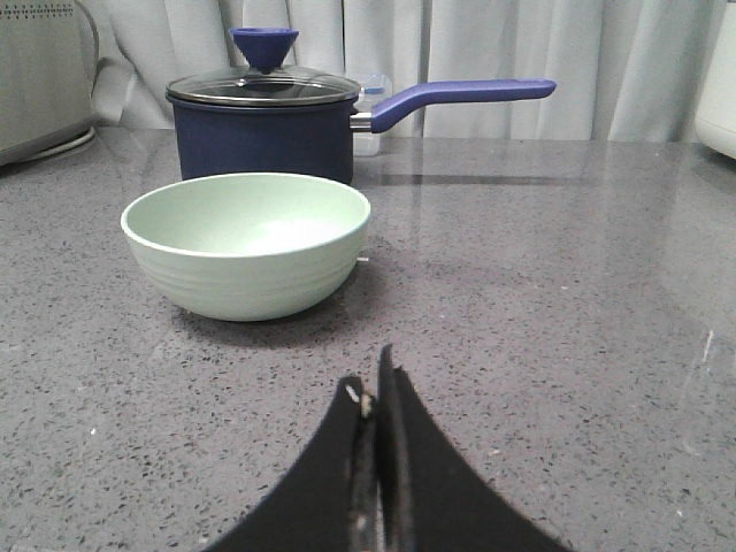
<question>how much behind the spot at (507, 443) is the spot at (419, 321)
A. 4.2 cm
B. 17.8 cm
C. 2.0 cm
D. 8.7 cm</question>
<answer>D. 8.7 cm</answer>
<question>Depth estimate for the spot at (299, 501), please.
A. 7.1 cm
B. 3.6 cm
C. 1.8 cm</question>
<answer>A. 7.1 cm</answer>
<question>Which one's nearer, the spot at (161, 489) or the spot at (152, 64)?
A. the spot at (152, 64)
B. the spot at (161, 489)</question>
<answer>B. the spot at (161, 489)</answer>
